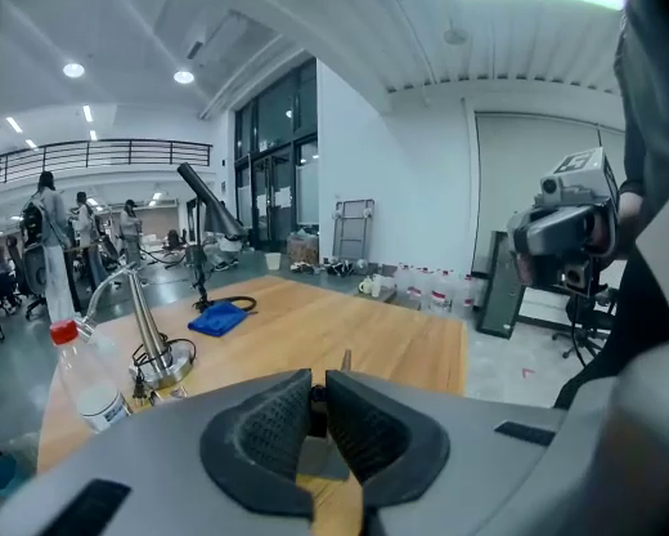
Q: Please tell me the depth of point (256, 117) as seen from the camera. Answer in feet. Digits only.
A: 13.6
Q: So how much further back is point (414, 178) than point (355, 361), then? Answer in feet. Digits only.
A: 6.4
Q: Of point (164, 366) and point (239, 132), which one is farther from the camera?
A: point (239, 132)
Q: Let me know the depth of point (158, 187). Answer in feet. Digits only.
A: 12.9
